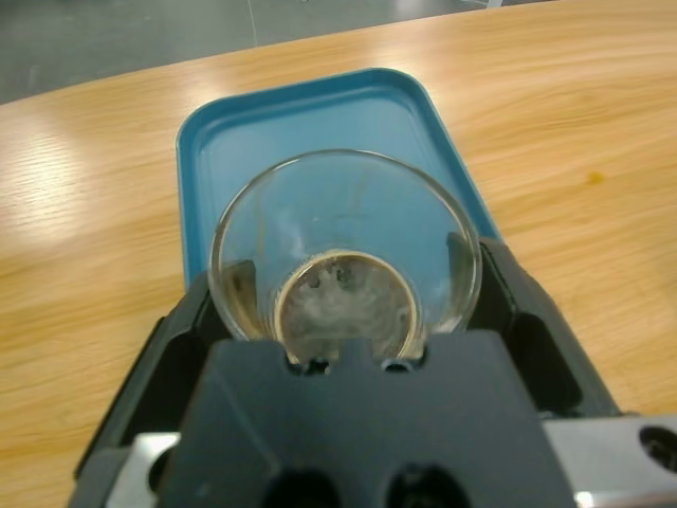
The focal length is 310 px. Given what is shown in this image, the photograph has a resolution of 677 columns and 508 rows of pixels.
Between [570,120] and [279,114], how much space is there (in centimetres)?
20.4

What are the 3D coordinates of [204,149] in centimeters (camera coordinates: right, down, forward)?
(-9.7, -8.6, 21.5)

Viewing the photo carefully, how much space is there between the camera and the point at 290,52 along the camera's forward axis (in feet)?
0.84

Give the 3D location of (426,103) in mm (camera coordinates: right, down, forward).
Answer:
(54, -115, 211)

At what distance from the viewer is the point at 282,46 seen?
0.850 feet

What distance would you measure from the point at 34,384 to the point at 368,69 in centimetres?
27.9

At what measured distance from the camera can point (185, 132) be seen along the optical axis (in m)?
0.21

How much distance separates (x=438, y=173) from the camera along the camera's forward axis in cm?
20.0

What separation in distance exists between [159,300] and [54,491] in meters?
0.10

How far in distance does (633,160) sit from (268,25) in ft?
5.85

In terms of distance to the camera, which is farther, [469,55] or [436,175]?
[469,55]

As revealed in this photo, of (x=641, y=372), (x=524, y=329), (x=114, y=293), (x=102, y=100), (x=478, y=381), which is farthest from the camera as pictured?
(x=102, y=100)

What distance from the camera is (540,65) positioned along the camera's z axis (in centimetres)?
23.9

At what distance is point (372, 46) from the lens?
0.834ft

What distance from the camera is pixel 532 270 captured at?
0.575 ft

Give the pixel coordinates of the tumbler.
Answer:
[346, 255]

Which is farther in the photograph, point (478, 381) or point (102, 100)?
point (102, 100)

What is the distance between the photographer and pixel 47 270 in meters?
0.18
